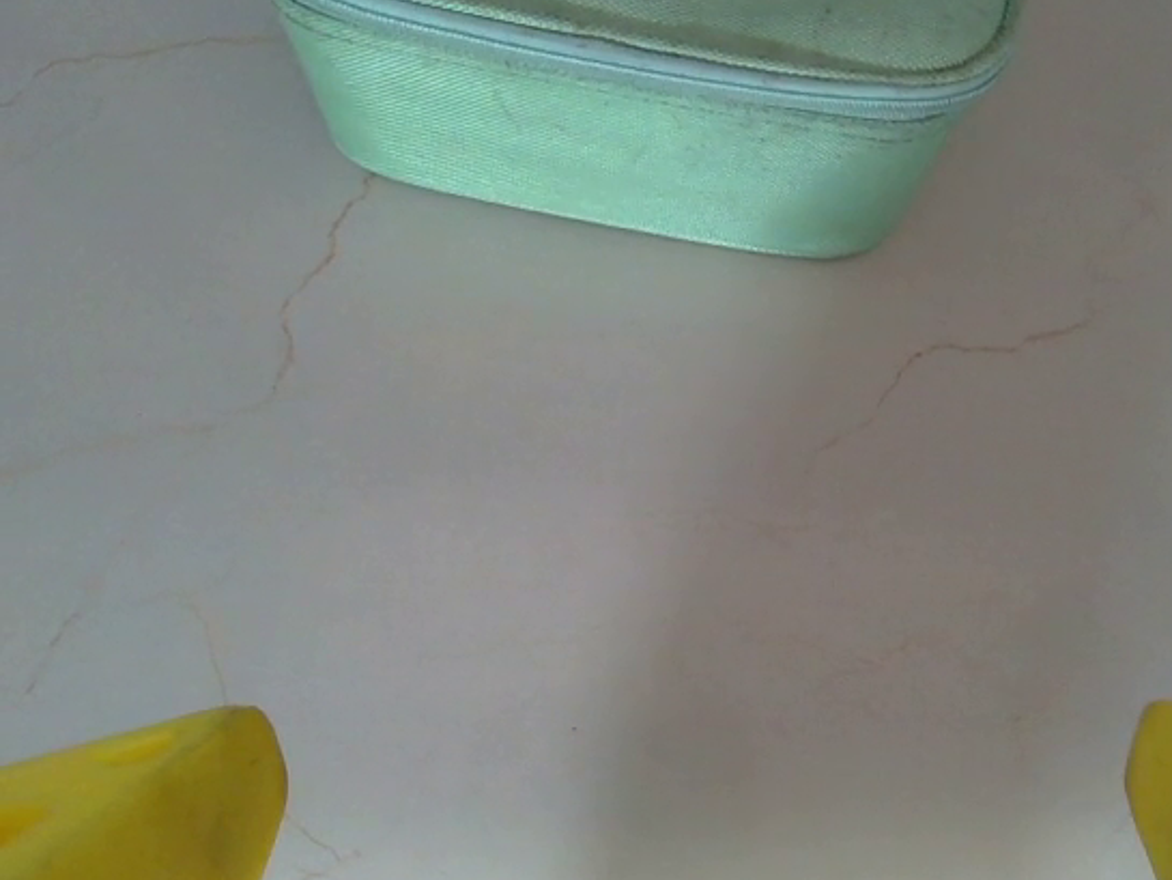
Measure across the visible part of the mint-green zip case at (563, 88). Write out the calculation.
Real size: about 20.7 cm
Endpoints: (312, 88), (988, 88)
Size in the image = 988 - 312 = 676 px
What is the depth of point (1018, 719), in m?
0.27
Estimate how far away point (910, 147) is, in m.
0.26
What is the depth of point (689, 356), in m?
0.30
